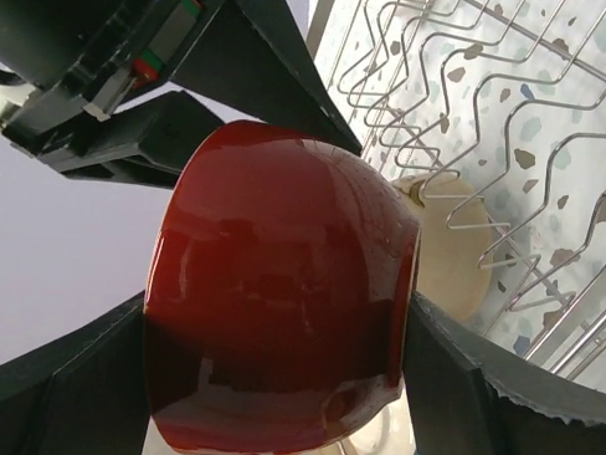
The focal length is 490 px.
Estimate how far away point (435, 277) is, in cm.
31.1
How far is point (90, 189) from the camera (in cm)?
57.4
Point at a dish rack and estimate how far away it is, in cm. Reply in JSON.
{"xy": [515, 54], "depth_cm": 34.6}
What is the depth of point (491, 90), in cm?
36.5
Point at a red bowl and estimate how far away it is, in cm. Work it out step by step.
Location: (281, 282)
Opposite edges: (149, 279), (405, 311)
Span in pixels = √((405 − 149)² + (311 − 279)²) = 258 px
Actual span ≈ 6.8 cm
Depth = focal length × actual span / span in pixels = 490 × 6.8 / 258 = 12.9 cm
